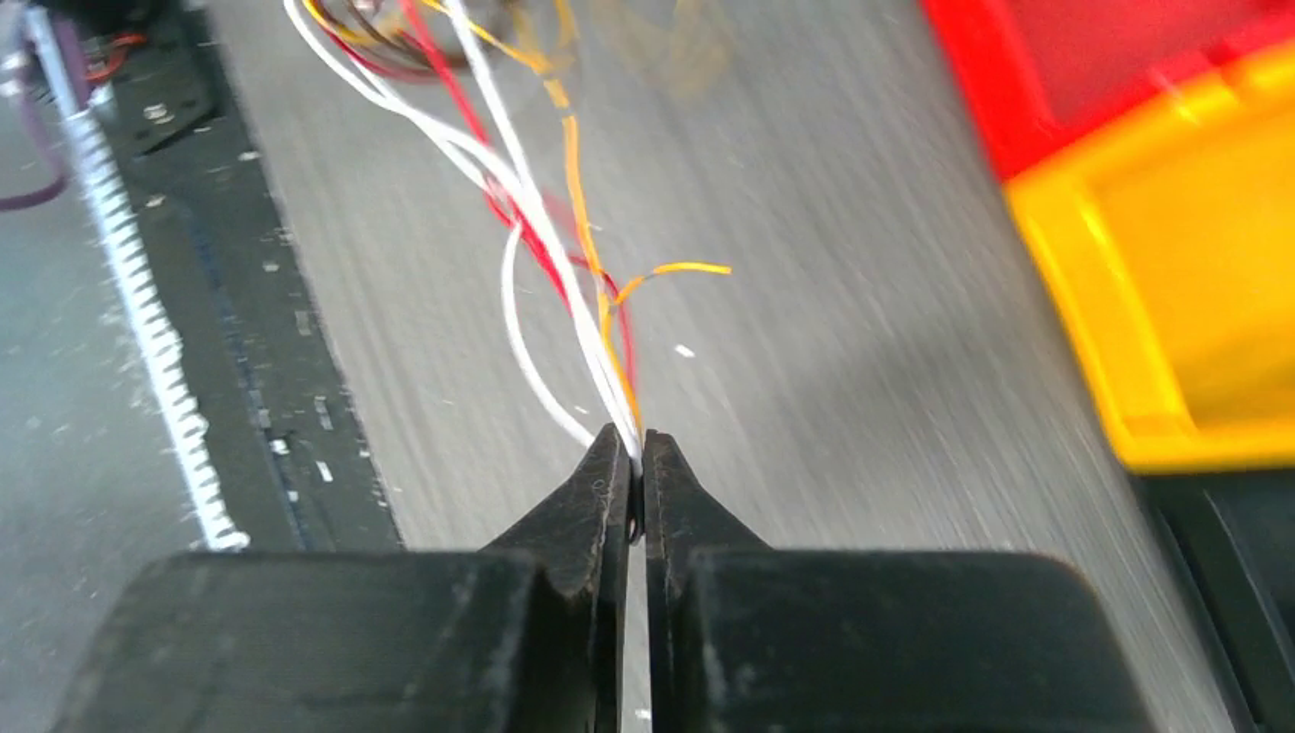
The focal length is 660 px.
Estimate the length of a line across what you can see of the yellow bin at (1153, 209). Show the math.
True size ≈ 13.4 cm
Edge pixels: (1149, 103), (1149, 472)
Apparent size = 472 - 103 = 369 px
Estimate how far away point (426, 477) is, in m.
0.37
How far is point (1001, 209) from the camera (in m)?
0.30
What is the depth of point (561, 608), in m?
0.04
